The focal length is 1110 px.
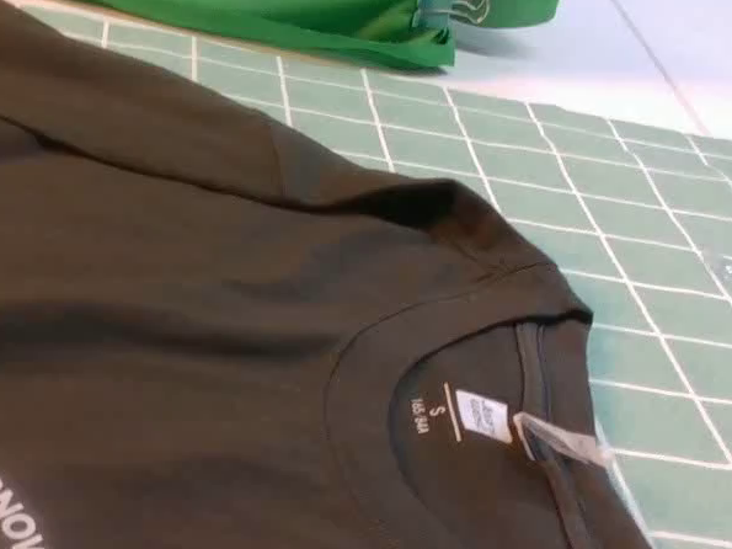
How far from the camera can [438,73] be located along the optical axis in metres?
0.670

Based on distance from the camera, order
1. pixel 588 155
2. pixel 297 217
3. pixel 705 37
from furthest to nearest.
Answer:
pixel 705 37, pixel 588 155, pixel 297 217

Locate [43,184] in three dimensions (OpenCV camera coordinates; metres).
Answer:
(-0.131, -0.037, 0.447)

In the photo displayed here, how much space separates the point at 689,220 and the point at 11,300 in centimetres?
34.5

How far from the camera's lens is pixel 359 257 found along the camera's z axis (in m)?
0.465

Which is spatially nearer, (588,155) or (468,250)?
(468,250)

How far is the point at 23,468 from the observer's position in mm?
312

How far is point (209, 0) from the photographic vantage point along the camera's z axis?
0.653m

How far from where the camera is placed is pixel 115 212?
444mm

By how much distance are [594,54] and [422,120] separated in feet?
0.678

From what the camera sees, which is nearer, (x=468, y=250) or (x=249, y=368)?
(x=249, y=368)

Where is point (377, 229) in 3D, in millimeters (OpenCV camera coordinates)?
(5, -19, 488)

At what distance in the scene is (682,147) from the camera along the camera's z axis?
653 mm

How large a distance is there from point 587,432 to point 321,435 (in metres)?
0.099

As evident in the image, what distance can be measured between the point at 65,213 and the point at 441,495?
7.35 inches

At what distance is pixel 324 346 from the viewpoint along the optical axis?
1.332 ft

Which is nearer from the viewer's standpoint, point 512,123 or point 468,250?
point 468,250

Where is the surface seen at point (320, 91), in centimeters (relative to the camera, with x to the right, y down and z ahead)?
(-2.5, -9.8, 60.7)

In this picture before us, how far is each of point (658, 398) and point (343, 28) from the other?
12.62 inches

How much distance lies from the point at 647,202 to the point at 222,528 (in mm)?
337

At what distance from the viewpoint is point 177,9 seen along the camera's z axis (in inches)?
25.41

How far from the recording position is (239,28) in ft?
2.127

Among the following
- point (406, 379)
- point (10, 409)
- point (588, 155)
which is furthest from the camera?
point (588, 155)
